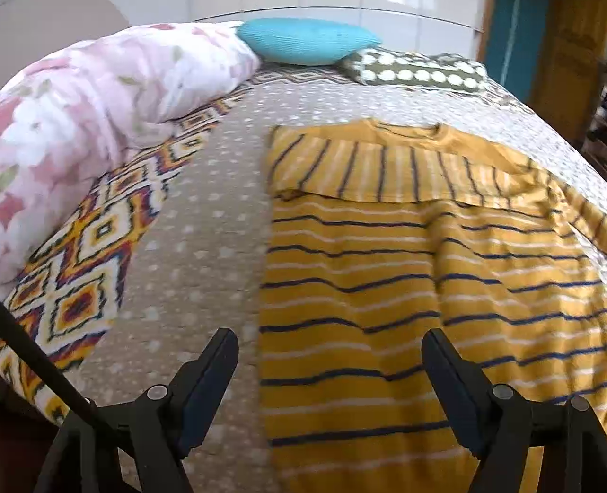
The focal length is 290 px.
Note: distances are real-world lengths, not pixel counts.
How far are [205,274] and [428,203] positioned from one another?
248 millimetres

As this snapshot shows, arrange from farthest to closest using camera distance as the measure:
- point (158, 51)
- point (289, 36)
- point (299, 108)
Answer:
point (289, 36), point (299, 108), point (158, 51)

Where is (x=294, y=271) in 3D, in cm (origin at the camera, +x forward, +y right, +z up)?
(24.9, -0.7, -2.2)

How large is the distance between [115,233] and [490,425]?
0.408 metres

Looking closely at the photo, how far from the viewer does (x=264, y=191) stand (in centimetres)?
35.4

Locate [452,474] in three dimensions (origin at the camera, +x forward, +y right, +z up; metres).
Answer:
(0.120, 0.088, -0.141)

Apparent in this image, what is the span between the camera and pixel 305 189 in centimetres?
32.0

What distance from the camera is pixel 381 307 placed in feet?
0.722

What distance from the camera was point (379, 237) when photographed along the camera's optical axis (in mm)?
281

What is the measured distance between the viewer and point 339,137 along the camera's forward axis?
431 mm

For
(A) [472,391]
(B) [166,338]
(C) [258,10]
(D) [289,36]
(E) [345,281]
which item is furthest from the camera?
(C) [258,10]

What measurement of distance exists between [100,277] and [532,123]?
1005 mm

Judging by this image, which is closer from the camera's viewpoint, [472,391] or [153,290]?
[472,391]

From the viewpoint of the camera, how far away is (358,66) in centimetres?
68.1

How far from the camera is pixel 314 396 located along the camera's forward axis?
0.170 meters

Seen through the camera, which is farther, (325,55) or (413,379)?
(325,55)

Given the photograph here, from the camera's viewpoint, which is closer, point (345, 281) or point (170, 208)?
point (345, 281)

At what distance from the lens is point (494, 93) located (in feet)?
2.500

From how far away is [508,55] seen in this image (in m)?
2.023

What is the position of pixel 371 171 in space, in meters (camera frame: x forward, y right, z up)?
(0.342, 0.082, 0.093)

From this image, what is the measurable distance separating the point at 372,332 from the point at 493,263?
0.148 meters

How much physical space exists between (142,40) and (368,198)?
19.84 inches

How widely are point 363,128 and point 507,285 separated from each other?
1.128 ft
